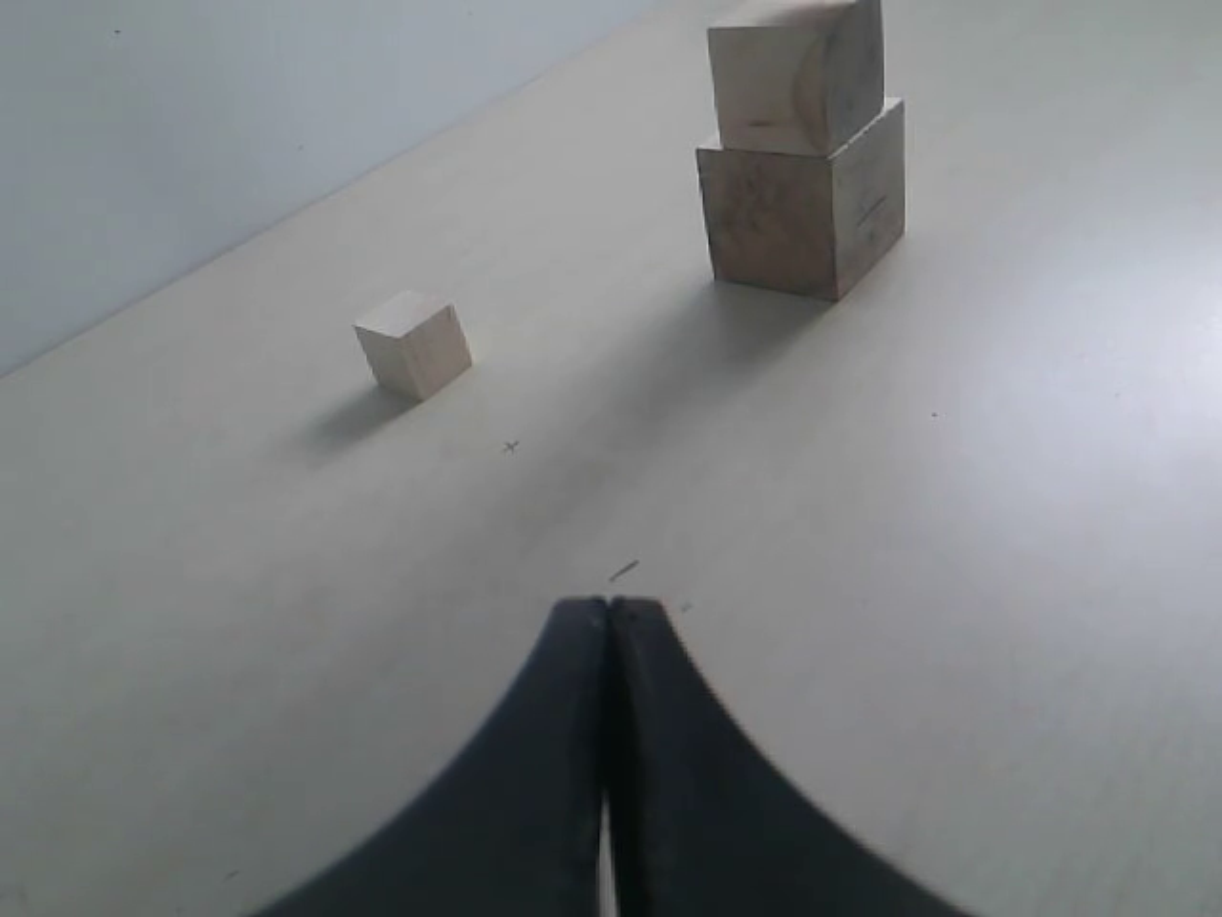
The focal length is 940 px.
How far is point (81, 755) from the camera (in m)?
0.349
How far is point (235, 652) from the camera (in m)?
0.369
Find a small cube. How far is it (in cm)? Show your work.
Position in the image: (415, 344)
Edge pixels: (389, 299), (440, 388)
Size in the image = √((440 − 389)² + (388 − 299)²) = 103 px
Actual size ≈ 5.3 cm
Distance = focal length × actual size / size in the image = 940 × 5.3 / 103 = 48.4 cm
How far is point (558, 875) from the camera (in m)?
0.063
